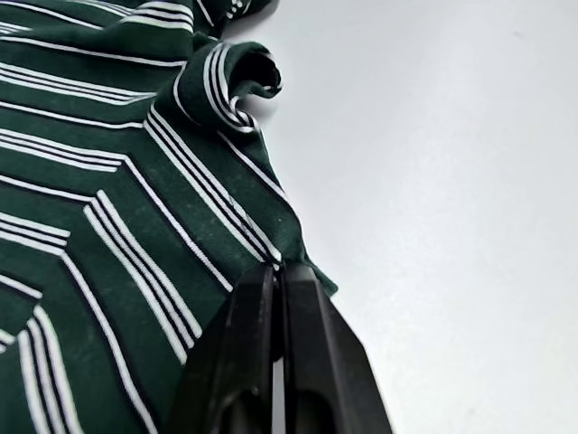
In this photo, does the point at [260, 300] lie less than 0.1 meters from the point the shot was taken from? Yes.
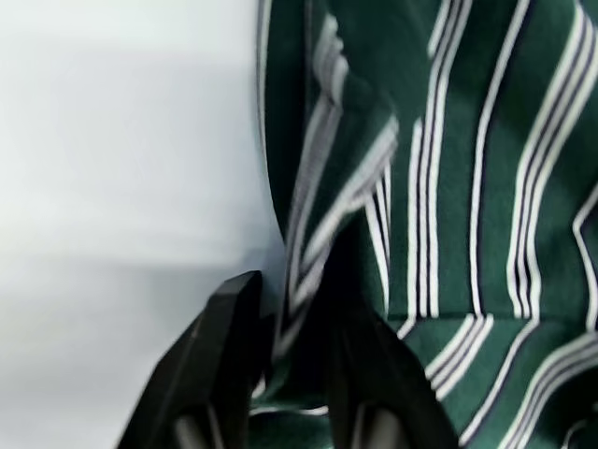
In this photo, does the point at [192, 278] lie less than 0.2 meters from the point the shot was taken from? Yes.
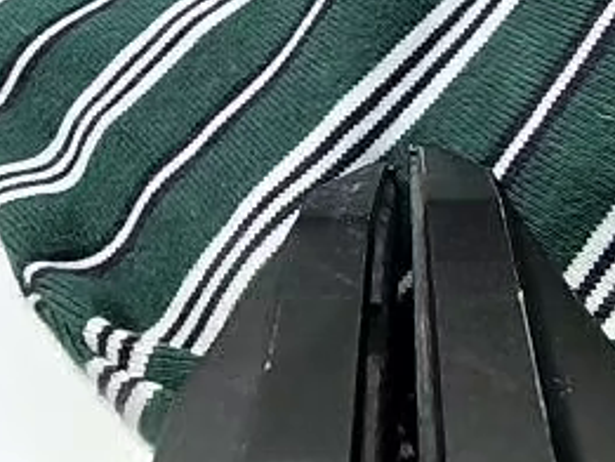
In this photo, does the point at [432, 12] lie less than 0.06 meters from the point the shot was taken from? No.
